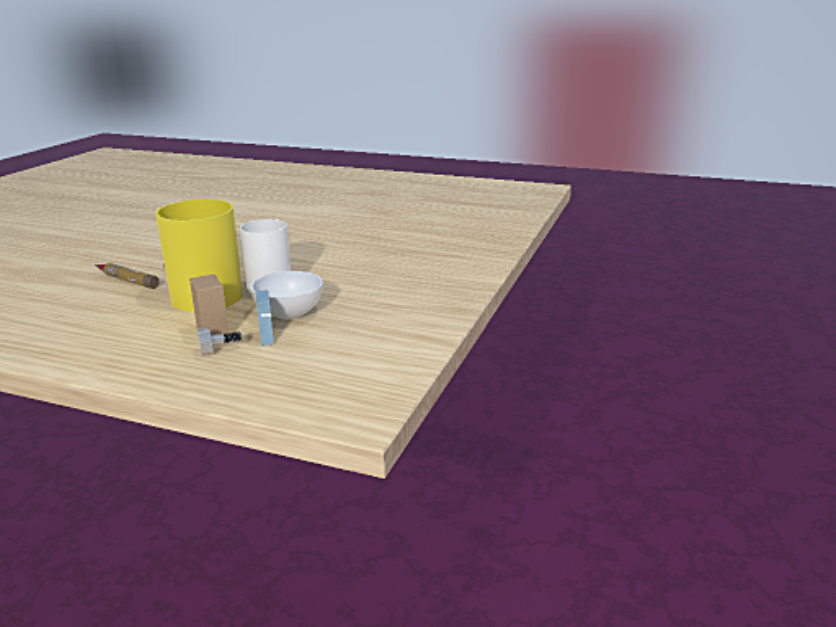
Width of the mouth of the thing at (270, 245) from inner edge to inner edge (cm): 5.4
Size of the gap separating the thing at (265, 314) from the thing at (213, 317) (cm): 3.4
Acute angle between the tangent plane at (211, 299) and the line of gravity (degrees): 0
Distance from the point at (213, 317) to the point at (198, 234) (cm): 11.1
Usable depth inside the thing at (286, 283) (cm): 3.5
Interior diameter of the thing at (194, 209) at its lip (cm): 8.5
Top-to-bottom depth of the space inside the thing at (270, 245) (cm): 8.1
